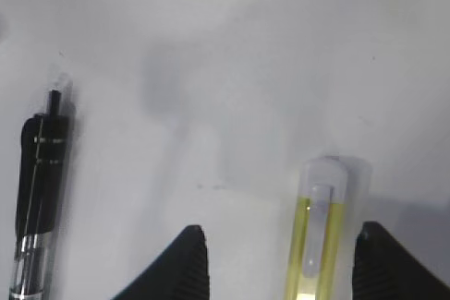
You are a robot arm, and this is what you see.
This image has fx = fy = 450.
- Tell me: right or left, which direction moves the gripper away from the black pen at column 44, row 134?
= right
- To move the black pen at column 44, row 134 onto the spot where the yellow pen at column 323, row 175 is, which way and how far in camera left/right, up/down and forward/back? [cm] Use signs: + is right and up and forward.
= [+9.7, -1.4, -1.3]
